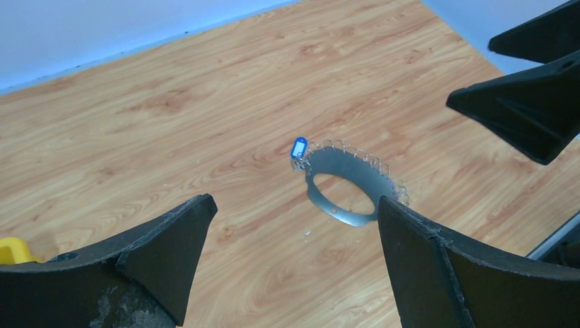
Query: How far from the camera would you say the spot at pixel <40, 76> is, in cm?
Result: The spot at pixel <40, 76> sits about 55.5 cm away.
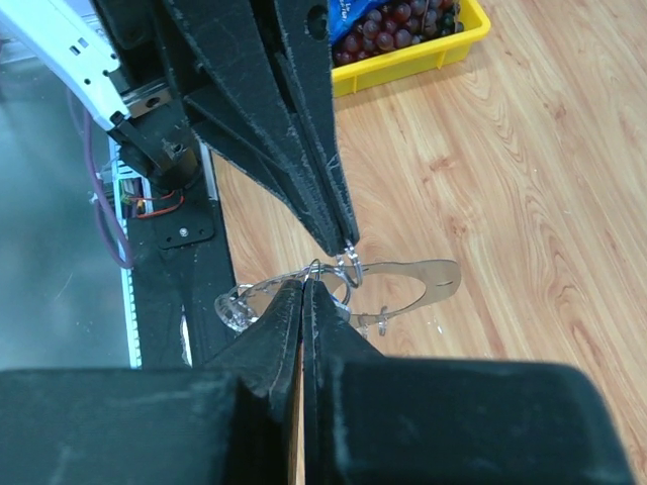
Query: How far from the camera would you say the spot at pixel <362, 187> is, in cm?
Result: The spot at pixel <362, 187> sits about 54.8 cm away.
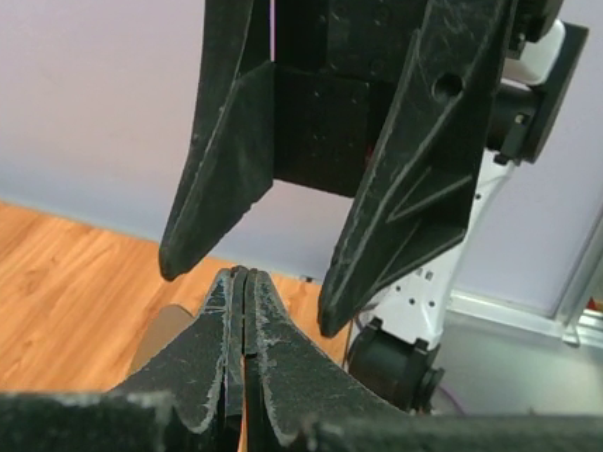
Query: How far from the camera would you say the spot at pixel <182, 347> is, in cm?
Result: The spot at pixel <182, 347> sits about 9.5 cm away.
